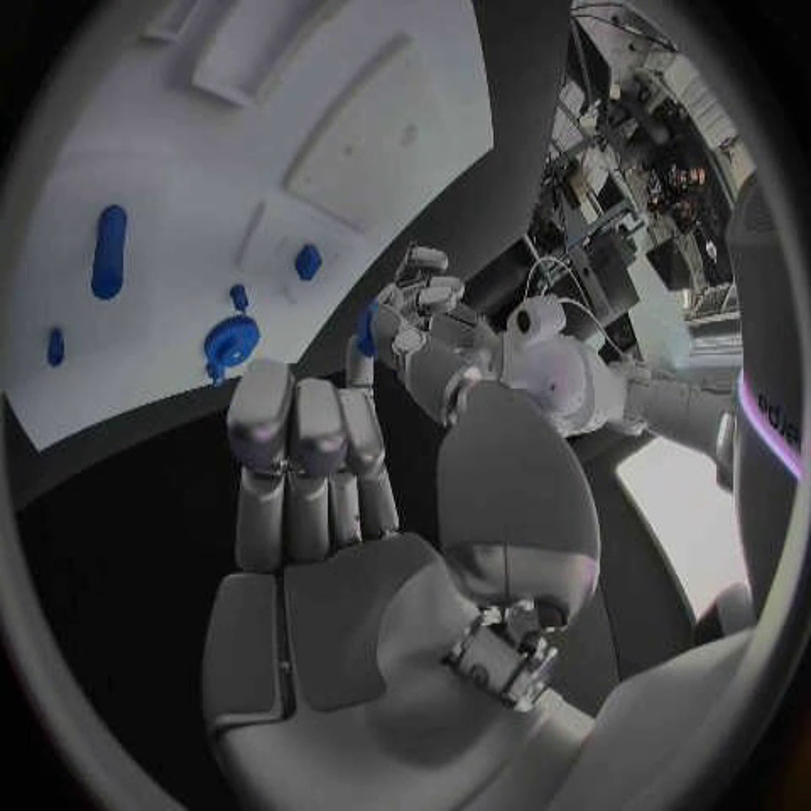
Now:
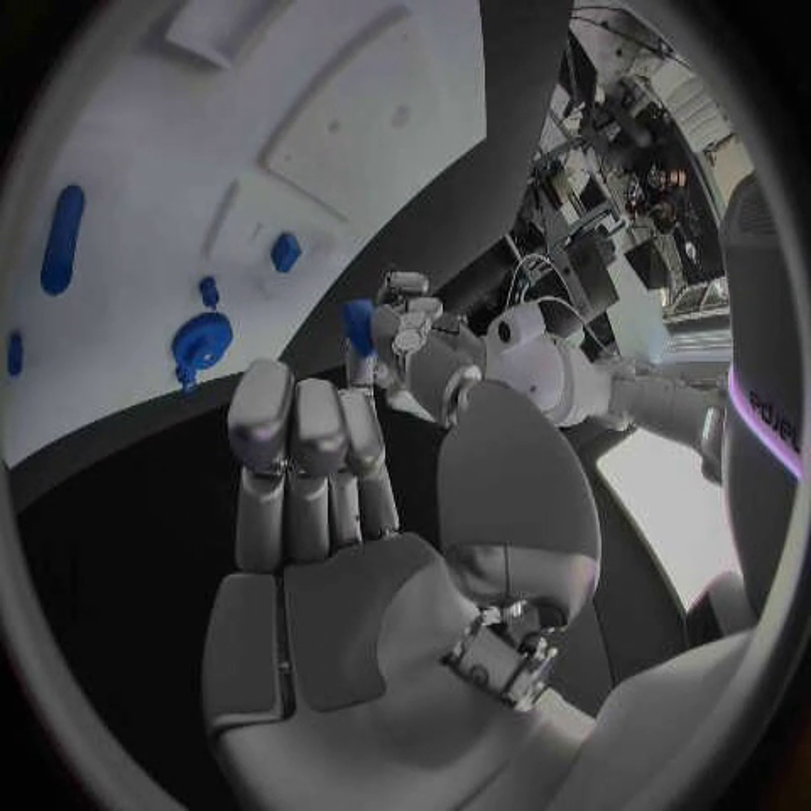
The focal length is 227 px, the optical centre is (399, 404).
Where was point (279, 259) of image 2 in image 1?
[302, 268]
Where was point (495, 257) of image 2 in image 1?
[514, 257]
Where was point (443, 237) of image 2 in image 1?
[457, 242]
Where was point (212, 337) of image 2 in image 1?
[241, 337]
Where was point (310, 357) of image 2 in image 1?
[329, 357]
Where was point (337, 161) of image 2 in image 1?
[352, 181]
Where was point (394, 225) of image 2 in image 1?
[408, 233]
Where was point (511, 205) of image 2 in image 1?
[523, 208]
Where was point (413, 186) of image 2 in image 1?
[424, 197]
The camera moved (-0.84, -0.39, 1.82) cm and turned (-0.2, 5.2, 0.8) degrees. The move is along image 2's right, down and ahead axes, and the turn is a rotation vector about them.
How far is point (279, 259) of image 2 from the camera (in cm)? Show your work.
Same point in image 1: (302, 268)
Lens distortion: too large to triangulate
Estimated depth ~ 15.0 cm
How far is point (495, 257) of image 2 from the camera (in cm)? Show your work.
Same point in image 1: (514, 257)
Lens distortion: too large to triangulate
Estimated depth ~ 118.1 cm
